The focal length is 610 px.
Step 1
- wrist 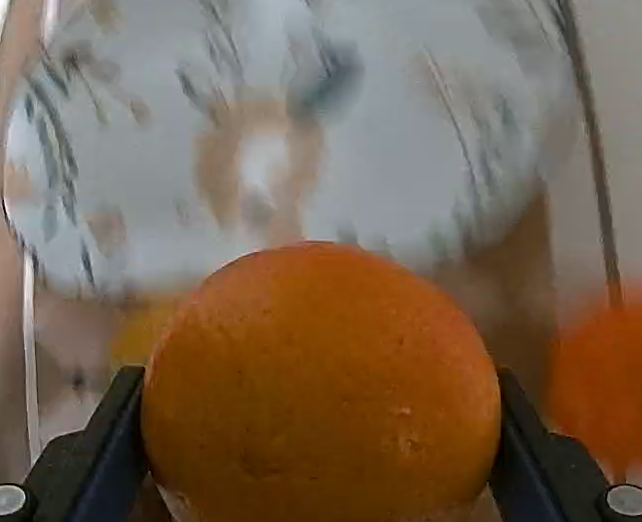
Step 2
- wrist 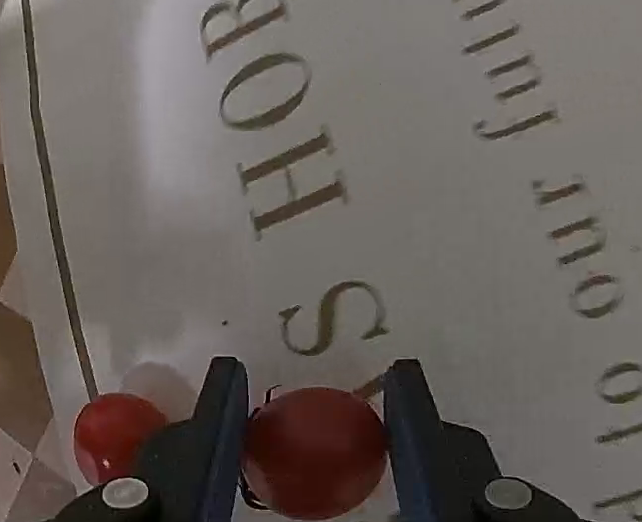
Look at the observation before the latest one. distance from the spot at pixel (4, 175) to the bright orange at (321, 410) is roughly 12in
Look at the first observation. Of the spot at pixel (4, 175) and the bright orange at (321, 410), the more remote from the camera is the spot at pixel (4, 175).
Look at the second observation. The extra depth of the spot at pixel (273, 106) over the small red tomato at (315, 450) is 2in.
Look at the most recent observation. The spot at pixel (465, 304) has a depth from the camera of 6in.
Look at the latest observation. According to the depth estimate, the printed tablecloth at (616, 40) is 5in from the camera.
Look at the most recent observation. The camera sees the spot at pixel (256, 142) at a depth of 6in.
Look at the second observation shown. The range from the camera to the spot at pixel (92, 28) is 8in.
